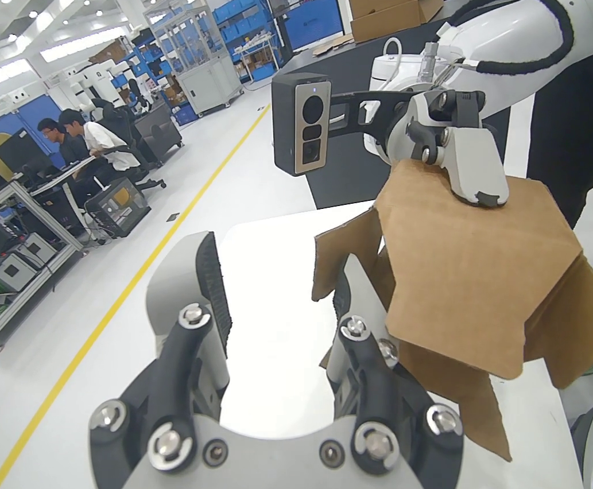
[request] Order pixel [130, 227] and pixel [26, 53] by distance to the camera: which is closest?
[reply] pixel [130, 227]
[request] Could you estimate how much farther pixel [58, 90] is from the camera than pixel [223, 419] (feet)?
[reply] 13.0
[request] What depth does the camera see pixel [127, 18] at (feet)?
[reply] 18.2
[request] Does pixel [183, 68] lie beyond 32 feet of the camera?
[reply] no
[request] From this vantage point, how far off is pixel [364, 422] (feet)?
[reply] 0.2
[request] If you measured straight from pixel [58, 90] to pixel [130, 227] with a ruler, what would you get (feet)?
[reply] 12.6
